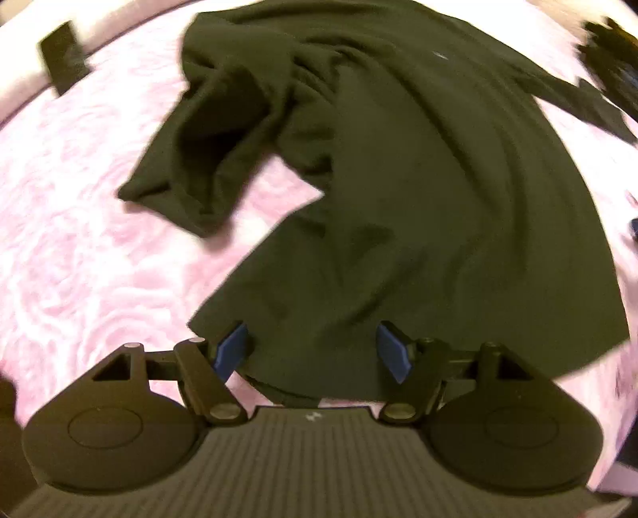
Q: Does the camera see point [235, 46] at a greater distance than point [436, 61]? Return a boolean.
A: false
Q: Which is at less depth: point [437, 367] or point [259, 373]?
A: point [437, 367]
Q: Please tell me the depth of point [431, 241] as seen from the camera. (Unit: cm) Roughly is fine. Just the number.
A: 20
